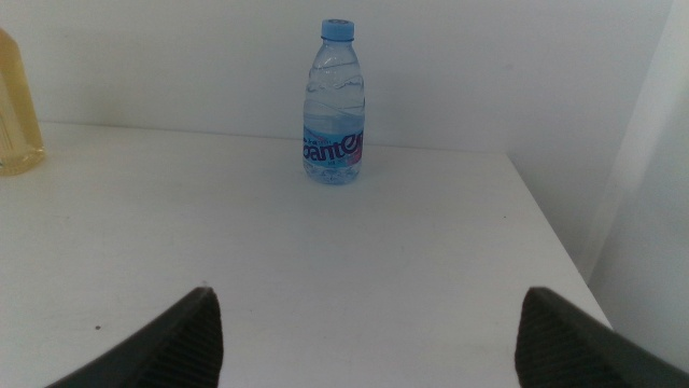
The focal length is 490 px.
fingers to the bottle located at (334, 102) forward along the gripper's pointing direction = 15.6 in
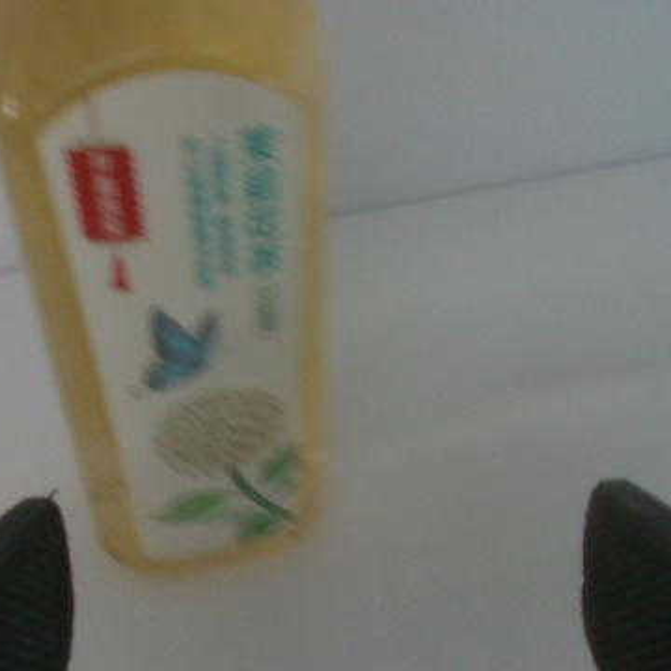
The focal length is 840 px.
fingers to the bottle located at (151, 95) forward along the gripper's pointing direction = 1.3 in
